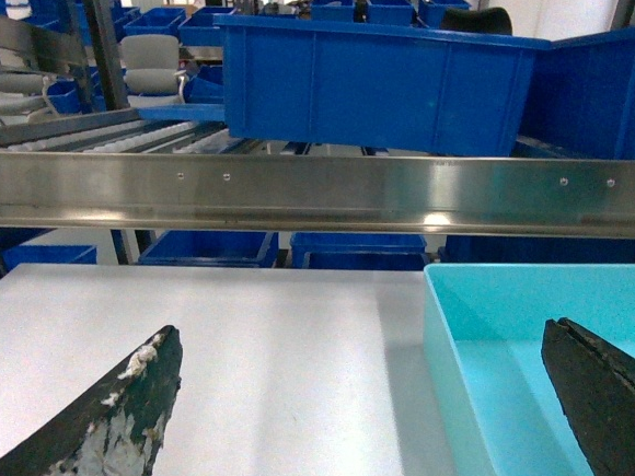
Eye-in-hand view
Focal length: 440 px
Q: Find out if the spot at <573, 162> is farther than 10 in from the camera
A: yes
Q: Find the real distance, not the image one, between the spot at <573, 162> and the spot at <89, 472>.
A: 57.4 cm
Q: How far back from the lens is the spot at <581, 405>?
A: 8.9 cm
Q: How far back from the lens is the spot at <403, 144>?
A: 67.6 cm
